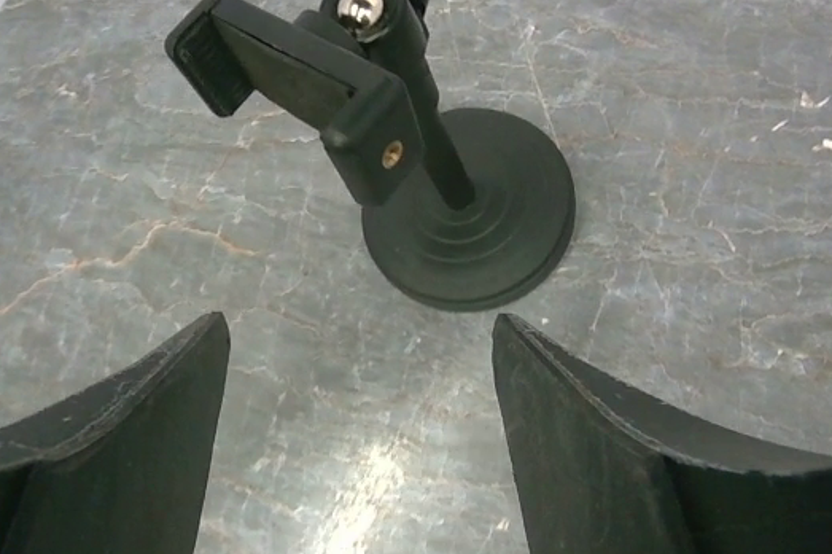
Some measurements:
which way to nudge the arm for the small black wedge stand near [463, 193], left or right Right
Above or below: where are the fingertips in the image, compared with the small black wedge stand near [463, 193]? Below
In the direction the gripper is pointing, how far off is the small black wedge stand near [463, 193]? 13.4 cm
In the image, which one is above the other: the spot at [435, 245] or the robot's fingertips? The spot at [435, 245]
